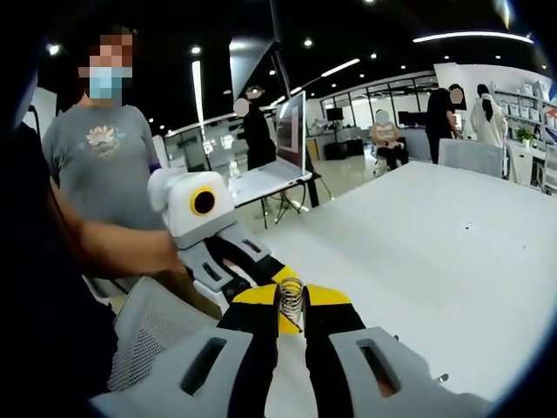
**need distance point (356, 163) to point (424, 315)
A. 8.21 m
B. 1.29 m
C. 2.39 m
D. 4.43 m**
D

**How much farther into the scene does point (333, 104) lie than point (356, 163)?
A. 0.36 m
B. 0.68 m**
B

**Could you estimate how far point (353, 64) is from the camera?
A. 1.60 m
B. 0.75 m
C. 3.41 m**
C

